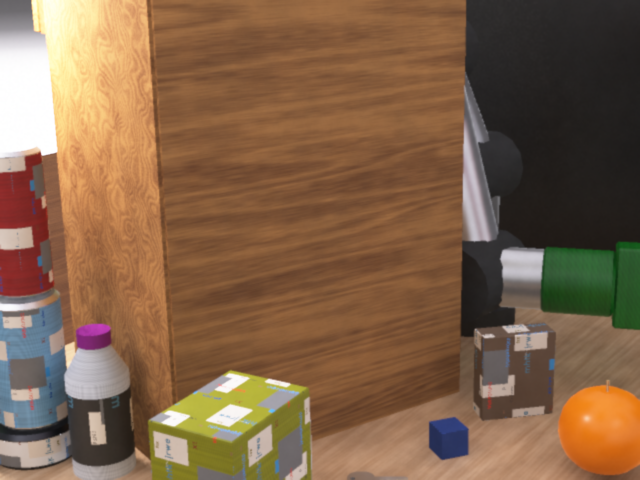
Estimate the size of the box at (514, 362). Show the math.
Real size ≈ 9.1 cm
Edge pixels: (514, 325), (514, 416)
Apparent size = 416 - 325 = 91 px
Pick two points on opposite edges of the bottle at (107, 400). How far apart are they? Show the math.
Real size ≈ 5.4 cm
Edge pixels: (67, 404), (130, 399)
Apparent size = √((130 - 67)² + (404 - 399)²) = 63 px
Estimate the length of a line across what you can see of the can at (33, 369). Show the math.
Real size ≈ 12.3 cm
Edge pixels: (33, 430), (34, 298)
Apparent size = √((34 - 33)² + (430 - 298)²) = 132 px
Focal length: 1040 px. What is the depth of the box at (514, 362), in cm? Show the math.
Distance from the camera = focal length · real size / apparent size = 1040 · 9.1 / 91 = 104.0 cm
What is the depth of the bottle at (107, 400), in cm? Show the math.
Distance from the camera = focal length · real size / apparent size = 1040 · 5.4 / 63 = 89.1 cm
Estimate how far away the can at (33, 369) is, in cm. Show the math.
Distance from the camera = focal length · real size / apparent size = 1040 · 12.3 / 132 = 96.9 cm
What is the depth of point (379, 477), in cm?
91.8
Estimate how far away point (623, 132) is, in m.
1.430
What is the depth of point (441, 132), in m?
1.003
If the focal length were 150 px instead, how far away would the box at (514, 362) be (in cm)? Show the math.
Distance from the camera = focal length · real size / apparent size = 150 · 9.1 / 91 = 15.0 cm
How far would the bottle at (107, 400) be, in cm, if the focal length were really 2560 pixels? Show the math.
Distance from the camera = focal length · real size / apparent size = 2560 · 5.4 / 63 = 219.4 cm
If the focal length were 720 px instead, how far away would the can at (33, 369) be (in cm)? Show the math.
Distance from the camera = focal length · real size / apparent size = 720 · 12.3 / 132 = 67.1 cm
